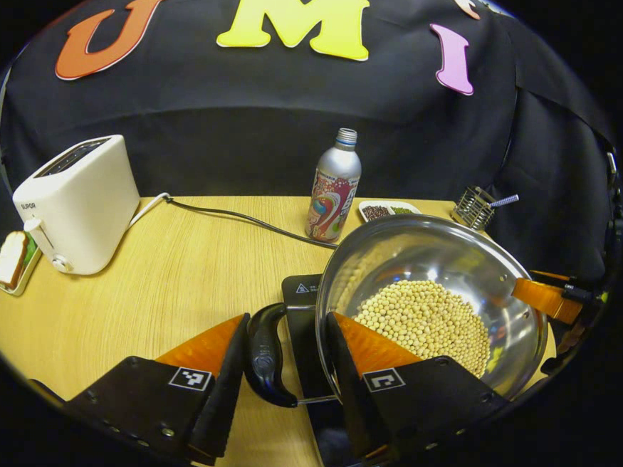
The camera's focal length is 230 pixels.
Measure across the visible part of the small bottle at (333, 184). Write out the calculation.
Physical size ≈ 5.5 cm
Endpoints: (314, 179), (355, 190)
Size in pixels = √((355 − 314)² + (190 − 179)²) = 42 px
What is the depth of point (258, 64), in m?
0.36
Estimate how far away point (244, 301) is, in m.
0.24
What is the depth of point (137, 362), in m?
0.06
